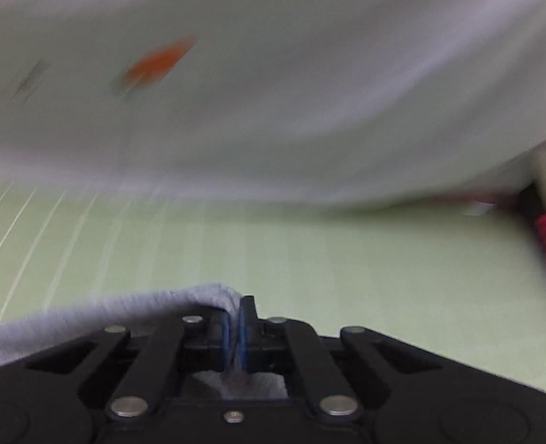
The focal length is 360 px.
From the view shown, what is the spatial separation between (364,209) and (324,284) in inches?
5.39

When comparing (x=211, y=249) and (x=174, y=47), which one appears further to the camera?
(x=211, y=249)

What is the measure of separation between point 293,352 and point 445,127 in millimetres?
310

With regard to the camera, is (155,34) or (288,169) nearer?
(155,34)

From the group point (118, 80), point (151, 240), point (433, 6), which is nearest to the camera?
point (433, 6)

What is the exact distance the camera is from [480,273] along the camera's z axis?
1.211 feet

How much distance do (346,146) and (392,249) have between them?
12.7 centimetres

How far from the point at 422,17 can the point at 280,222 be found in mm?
247

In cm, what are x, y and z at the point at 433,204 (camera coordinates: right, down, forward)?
(22.1, -2.3, 45.5)

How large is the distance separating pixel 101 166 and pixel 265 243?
0.628 ft

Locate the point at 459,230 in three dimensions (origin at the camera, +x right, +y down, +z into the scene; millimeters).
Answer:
(248, 12, 426)

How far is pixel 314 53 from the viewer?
0.265 meters

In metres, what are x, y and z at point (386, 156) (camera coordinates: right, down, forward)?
(0.114, -0.064, 0.338)

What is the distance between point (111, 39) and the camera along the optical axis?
0.792ft

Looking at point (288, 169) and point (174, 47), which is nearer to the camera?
point (174, 47)

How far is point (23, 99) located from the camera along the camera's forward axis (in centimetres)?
27.4

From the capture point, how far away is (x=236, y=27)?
24.5 cm

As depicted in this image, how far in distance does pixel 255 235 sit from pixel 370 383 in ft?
0.952

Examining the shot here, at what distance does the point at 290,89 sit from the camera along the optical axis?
0.289m

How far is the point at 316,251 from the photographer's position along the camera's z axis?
35.4 cm

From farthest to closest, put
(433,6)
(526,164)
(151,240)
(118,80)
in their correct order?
(526,164)
(151,240)
(118,80)
(433,6)

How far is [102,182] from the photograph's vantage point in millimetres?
349

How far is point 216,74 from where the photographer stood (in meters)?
0.278
